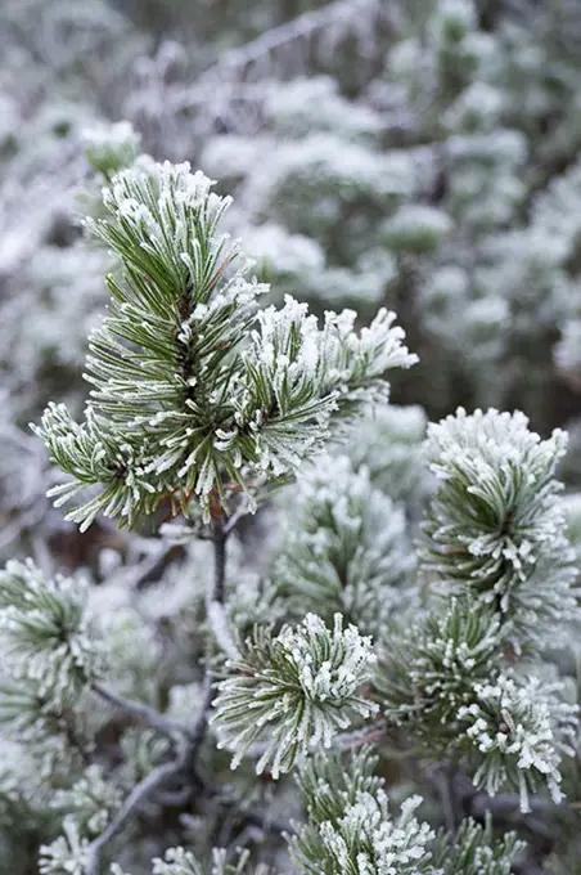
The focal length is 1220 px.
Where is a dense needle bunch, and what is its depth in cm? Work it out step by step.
Pixel: (199, 362)
Endpoints: (207, 179), (207, 516)
Apparent size = 516 - 179 = 337 px
Physical size: about 15.0 cm
Distance from the camera = focal length * physical size / apparent size = 1220 * 15.0 / 337 = 54.3 cm
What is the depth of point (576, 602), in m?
0.631
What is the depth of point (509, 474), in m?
0.588
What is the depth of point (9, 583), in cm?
63.9
